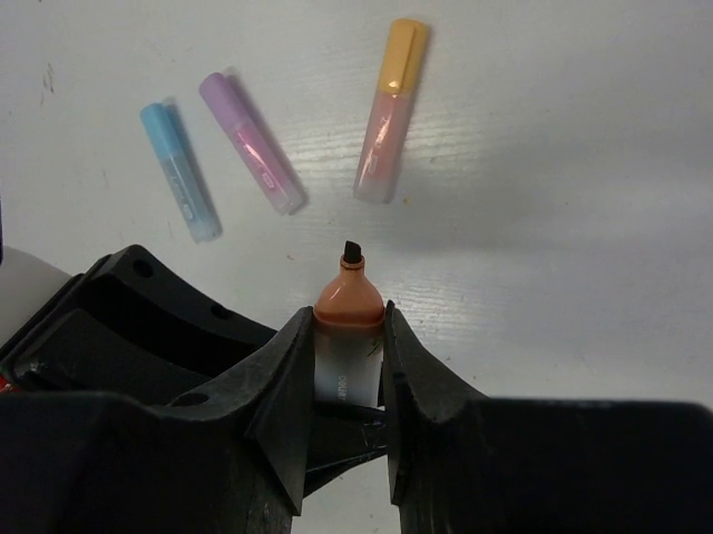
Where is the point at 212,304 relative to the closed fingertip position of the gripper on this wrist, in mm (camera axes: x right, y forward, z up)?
(-54, 21, 3)

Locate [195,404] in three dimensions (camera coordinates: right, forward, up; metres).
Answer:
(-0.028, 0.072, -0.023)

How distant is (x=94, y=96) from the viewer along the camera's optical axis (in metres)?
0.394

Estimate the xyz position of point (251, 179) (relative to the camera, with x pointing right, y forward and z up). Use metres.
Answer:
(-0.092, 0.352, 0.069)

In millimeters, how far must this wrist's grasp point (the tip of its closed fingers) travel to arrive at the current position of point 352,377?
20

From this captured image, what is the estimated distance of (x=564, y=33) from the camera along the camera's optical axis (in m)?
0.252

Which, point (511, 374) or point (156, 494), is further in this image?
point (511, 374)

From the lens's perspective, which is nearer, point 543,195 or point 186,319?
point 186,319

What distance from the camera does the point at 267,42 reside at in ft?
1.050

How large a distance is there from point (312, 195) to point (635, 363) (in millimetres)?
250

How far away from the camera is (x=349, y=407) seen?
155 mm

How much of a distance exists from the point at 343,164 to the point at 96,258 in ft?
0.962

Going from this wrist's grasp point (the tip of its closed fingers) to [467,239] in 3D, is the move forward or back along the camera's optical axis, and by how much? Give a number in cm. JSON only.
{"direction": "forward", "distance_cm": 15.0}

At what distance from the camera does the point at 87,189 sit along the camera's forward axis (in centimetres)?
42.4

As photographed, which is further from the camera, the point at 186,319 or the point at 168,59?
the point at 168,59

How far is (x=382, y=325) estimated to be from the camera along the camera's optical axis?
14.3 cm

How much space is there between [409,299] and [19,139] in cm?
43.4

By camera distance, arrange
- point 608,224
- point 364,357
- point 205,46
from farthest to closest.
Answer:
point 205,46 > point 608,224 > point 364,357

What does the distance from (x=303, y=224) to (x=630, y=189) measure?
0.223 metres

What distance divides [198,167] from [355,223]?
0.487 ft

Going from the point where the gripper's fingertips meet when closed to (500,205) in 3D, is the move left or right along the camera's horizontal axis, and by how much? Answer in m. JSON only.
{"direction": "right", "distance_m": 0.094}

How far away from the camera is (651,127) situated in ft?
0.809

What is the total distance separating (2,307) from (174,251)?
27.3 cm

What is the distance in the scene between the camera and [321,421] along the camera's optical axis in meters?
0.159

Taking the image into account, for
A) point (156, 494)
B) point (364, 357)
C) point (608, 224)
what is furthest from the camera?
point (608, 224)

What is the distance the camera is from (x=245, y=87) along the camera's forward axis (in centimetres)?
33.5

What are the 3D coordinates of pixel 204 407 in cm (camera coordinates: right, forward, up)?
(-2.5, 6.7, -2.2)
